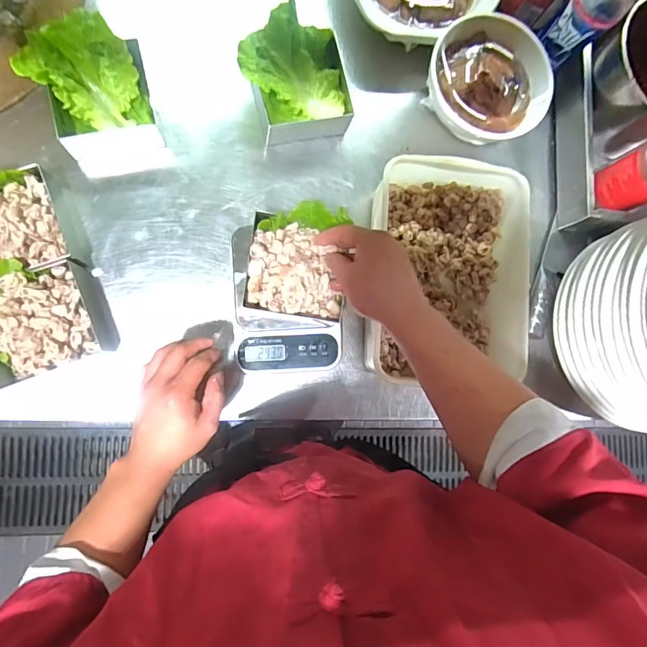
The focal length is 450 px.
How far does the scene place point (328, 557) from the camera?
292 mm

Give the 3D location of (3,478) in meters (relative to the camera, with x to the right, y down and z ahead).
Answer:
(-0.936, 0.452, 1.281)

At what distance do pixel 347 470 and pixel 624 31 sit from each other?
27.49 inches

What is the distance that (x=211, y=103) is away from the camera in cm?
101.1

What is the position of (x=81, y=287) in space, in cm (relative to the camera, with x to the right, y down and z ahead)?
(-29.5, -4.4, 53.5)

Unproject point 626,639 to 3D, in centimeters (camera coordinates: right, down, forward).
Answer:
(14.4, 15.0, 21.5)

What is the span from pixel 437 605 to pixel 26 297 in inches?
20.23

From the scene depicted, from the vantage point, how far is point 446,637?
0.23 meters

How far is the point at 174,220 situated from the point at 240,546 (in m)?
0.43

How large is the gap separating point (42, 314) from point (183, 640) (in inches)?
15.57

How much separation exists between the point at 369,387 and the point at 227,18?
947 mm

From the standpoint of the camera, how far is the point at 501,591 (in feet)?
0.84

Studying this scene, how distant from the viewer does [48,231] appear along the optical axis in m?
0.53

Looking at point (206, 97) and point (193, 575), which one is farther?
point (206, 97)

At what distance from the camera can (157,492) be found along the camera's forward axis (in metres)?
0.43

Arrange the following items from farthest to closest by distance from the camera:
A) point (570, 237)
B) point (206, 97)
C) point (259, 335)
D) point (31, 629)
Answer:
point (206, 97)
point (570, 237)
point (259, 335)
point (31, 629)

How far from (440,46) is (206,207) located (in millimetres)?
377

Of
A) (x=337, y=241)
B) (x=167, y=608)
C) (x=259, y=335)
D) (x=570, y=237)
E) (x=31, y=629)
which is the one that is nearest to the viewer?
(x=167, y=608)

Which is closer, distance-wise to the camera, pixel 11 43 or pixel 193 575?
pixel 193 575

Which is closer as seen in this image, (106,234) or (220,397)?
(220,397)

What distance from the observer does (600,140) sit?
2.346 ft

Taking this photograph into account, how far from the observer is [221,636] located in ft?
0.83

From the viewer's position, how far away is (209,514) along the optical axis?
0.36 metres
